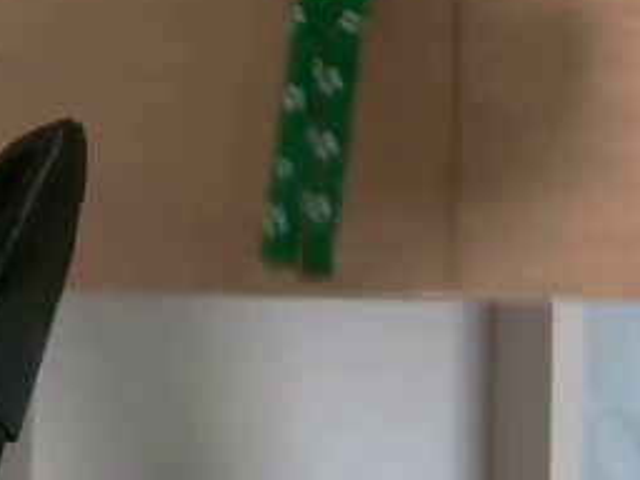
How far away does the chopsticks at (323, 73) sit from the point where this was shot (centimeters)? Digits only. 16.2
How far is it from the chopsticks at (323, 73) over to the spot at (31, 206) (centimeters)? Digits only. 7.5
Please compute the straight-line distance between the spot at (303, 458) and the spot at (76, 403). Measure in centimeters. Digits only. 16.2
